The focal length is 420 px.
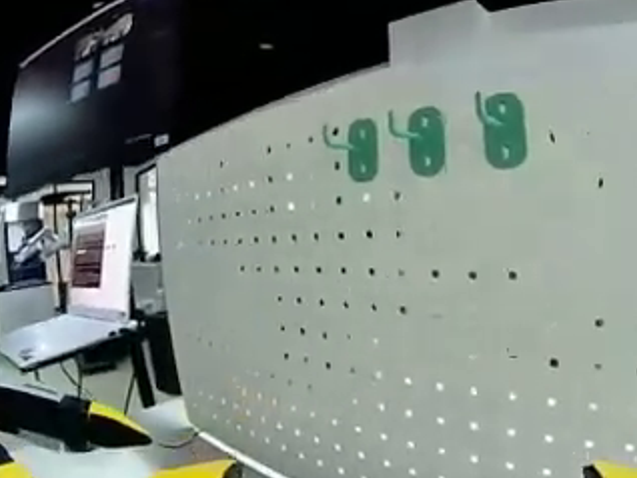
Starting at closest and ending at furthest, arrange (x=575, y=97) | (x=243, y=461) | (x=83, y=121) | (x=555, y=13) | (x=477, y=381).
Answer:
(x=575, y=97) < (x=477, y=381) < (x=243, y=461) < (x=83, y=121) < (x=555, y=13)

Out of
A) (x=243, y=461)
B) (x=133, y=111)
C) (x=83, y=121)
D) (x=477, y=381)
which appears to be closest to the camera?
(x=477, y=381)

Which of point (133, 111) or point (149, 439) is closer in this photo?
point (149, 439)

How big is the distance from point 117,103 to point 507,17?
277.6 centimetres

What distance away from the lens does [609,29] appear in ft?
0.563

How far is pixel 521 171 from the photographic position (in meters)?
0.216

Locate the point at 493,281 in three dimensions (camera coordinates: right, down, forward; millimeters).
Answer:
(102, 24, 232)

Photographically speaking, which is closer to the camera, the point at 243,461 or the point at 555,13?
the point at 243,461

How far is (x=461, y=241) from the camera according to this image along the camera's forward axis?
24.6 centimetres

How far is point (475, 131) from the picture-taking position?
23.4 cm

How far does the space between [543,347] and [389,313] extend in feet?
0.359

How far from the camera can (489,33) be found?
2.527 meters

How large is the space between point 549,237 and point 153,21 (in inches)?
30.27

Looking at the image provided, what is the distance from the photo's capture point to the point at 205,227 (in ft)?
1.472

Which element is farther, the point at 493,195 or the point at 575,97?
the point at 493,195

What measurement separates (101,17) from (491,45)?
2.805 ft

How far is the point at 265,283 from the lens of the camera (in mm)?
381

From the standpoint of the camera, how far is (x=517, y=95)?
0.214 metres

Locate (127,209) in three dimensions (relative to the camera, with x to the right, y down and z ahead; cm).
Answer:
(-39.4, -6.5, 80.3)

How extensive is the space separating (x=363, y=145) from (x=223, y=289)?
22.4 centimetres

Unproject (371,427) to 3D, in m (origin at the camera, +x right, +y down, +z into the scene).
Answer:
(0.038, 0.148, 0.308)

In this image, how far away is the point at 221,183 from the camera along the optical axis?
16.58 inches

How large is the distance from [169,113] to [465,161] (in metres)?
0.565
